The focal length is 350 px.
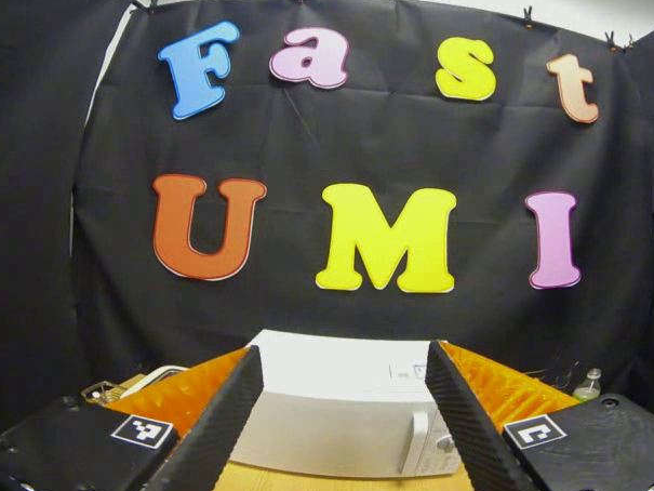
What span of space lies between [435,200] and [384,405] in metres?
0.585

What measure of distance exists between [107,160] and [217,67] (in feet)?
1.432

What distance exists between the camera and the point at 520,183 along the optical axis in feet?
2.639

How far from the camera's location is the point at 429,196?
830mm

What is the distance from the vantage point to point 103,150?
798mm

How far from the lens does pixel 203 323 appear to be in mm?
829

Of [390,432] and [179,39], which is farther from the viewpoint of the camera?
[179,39]

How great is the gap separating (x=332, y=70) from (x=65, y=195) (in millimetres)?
846

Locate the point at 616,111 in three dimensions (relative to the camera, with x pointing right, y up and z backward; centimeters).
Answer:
(96.0, 46.5, -76.2)

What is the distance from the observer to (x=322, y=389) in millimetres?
463

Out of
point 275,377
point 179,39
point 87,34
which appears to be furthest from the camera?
point 179,39

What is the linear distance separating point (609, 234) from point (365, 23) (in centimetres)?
103.7

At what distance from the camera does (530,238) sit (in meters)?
0.794

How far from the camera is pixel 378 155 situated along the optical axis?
0.838 m

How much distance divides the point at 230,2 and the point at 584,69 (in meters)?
1.213

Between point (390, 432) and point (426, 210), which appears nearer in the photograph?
point (390, 432)

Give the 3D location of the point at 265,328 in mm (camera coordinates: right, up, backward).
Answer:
(-154, -237, -835)

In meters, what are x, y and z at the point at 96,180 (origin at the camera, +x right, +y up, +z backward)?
(-0.645, 0.179, -0.794)

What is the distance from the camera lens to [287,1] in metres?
0.832

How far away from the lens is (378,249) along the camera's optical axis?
2.734 ft

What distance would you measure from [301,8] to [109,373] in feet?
4.566

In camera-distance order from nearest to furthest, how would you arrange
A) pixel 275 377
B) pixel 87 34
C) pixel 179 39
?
pixel 275 377, pixel 87 34, pixel 179 39

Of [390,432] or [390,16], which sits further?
[390,16]
